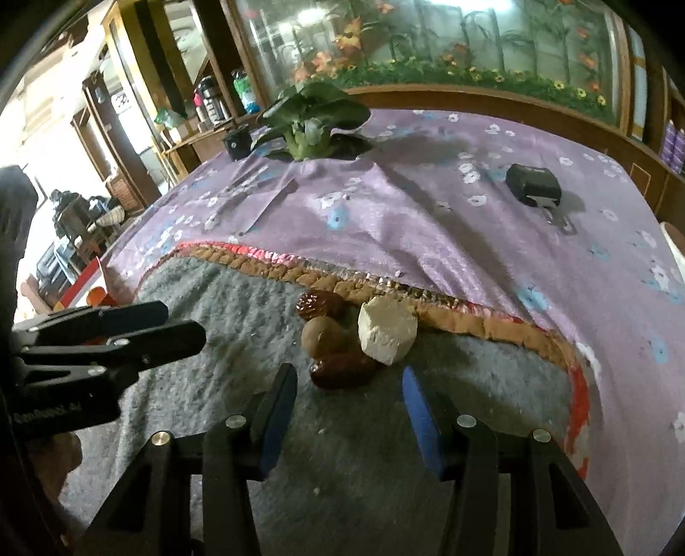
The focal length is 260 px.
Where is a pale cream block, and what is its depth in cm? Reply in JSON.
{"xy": [387, 335], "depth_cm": 11.6}
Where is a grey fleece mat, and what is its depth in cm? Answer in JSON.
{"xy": [239, 308], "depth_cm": 17.8}
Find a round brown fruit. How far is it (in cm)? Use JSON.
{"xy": [322, 337], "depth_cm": 13.0}
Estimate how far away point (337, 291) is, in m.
0.16
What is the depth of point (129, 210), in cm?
290.5
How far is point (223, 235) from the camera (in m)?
0.26
